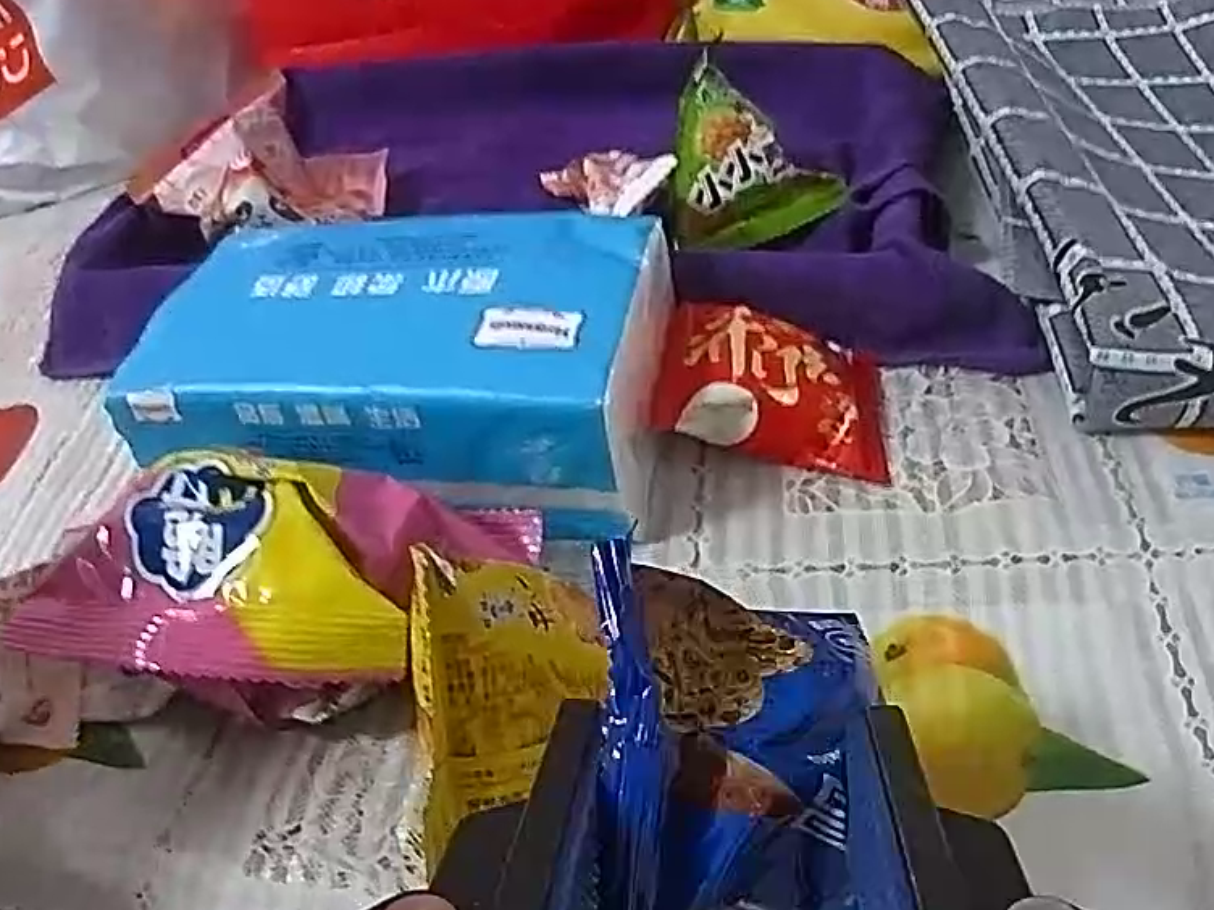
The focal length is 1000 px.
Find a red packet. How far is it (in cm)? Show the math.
Location: (751, 383)
Endpoints: (764, 457), (800, 328)
Apparent size = √((800 - 764)² + (457 - 328)²) = 134 px
True size ≈ 4.0 cm
Depth = focal length · true size / apparent size = 1000 · 4.0 / 134 = 29.9 cm
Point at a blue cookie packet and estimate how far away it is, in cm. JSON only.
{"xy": [732, 710], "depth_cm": 11.1}
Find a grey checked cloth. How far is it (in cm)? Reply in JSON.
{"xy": [1117, 84], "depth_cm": 42.0}
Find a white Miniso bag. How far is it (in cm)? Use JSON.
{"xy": [33, 26], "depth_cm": 40.0}
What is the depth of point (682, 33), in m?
0.47
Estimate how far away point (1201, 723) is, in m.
0.22
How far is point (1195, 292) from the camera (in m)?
0.29
